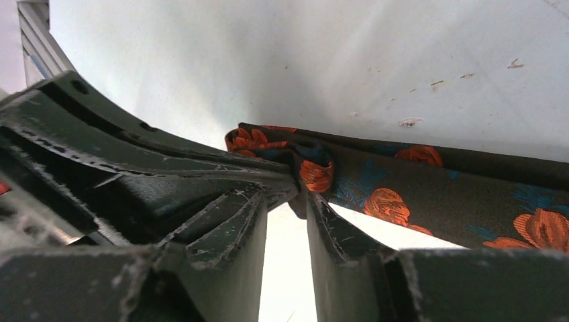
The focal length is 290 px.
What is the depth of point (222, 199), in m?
0.14
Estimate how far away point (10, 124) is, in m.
0.09
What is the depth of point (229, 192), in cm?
14.4
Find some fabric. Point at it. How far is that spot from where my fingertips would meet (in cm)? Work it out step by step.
Where the fingertips would meet: at (285, 196), depth ≈ 14.9 cm
Fabric: at (482, 199), depth ≈ 11.6 cm
Forward = object depth - fingertip depth = 11.6 - 14.9 = -3.3 cm
Right of the fingertips ≈ 8.0 cm
Down from the fingertips ≈ -0.2 cm
Distance = √(forward² + right² + down²) = √((-3.3)² + 8.0² + (-0.2)²) = 8.7 cm
